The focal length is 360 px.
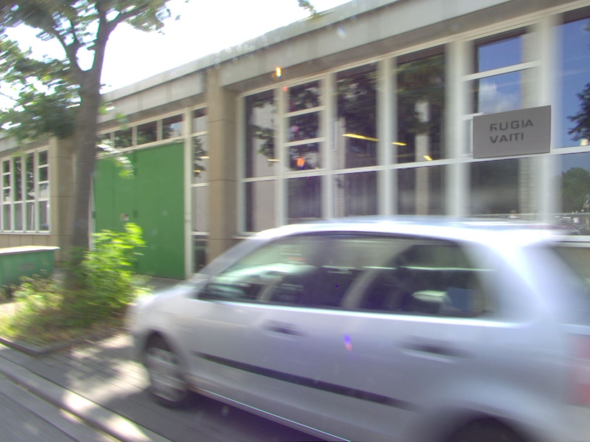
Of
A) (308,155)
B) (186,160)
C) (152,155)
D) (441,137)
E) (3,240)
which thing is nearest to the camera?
(441,137)

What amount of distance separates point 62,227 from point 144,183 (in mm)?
4242

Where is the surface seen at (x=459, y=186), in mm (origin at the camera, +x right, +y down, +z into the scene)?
(2570, -518, 5497)

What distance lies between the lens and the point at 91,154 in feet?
18.2

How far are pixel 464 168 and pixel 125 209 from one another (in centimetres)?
940

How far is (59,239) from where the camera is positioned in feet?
41.0

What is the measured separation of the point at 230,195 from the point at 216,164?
2.27 ft

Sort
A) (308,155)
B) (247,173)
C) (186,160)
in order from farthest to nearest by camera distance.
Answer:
(308,155)
(186,160)
(247,173)

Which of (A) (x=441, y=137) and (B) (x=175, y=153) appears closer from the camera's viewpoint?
(A) (x=441, y=137)

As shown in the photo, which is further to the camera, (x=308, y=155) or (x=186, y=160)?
(x=308, y=155)

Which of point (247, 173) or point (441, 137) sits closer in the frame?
point (441, 137)

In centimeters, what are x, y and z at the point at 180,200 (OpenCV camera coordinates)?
(-291, -50, 954)

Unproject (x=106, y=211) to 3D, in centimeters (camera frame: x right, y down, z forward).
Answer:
(-589, -27, 1178)

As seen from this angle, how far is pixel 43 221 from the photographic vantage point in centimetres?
1464

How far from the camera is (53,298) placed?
17.4ft

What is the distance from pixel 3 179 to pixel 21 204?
6.27 feet

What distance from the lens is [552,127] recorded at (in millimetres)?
4815

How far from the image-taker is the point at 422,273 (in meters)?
2.78

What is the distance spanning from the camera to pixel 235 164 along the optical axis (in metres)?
8.19

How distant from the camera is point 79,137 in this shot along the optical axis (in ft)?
18.1

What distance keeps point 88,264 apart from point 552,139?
6.61m

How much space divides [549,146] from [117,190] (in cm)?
1103

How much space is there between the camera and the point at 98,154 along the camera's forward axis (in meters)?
5.65
